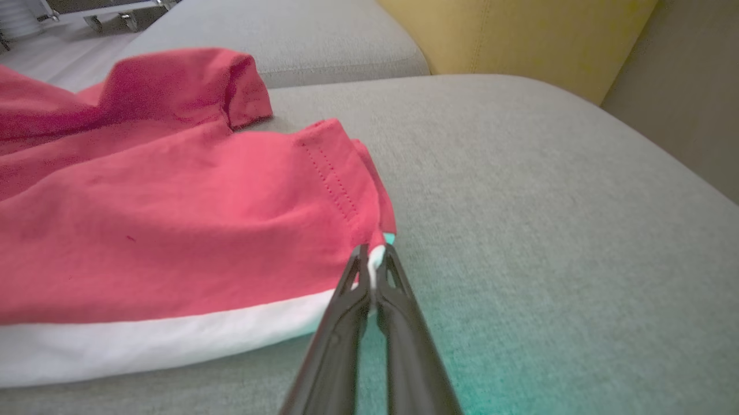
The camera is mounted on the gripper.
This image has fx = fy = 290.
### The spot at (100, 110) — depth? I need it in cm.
About 16.6 cm

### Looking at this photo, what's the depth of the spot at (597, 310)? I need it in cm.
About 12.3 cm

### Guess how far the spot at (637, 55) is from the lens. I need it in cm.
About 44.2 cm

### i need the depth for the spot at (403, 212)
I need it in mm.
About 158 mm

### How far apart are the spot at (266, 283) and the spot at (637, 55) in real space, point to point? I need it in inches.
About 26.0 in

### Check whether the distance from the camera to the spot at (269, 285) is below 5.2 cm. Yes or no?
No

